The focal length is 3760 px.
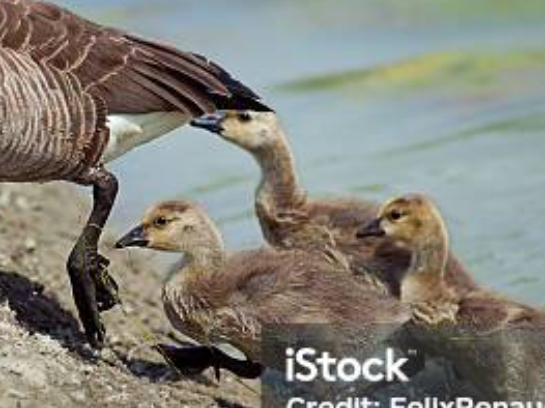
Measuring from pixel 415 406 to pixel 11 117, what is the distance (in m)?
3.49

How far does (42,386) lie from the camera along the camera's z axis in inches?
598

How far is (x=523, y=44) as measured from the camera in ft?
97.5

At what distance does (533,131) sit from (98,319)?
29.8 ft

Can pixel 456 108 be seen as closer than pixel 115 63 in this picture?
No

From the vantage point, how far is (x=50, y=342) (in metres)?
16.5

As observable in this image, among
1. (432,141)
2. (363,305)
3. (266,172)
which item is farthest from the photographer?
(432,141)

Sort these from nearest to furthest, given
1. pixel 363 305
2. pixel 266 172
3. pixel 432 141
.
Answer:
pixel 363 305 → pixel 266 172 → pixel 432 141

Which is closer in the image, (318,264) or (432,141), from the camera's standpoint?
(318,264)

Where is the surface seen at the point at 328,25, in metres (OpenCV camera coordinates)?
(0.45, -1.44, 30.55)

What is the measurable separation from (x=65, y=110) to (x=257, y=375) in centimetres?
221

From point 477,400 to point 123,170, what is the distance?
6967 millimetres

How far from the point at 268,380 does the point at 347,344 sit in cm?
57

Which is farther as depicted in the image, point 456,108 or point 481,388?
point 456,108

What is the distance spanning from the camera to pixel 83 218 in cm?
2383

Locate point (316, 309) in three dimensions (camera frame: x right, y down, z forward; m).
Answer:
(0.21, 0.50, 17.87)

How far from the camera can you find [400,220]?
19.6 m

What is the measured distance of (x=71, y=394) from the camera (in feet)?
50.6

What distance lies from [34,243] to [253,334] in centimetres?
401

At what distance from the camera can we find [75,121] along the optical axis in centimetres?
1695

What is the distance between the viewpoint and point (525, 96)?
27649mm

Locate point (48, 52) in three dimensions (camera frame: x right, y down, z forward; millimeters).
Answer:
(-1009, -682, 16952)

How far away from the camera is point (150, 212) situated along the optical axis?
1888cm
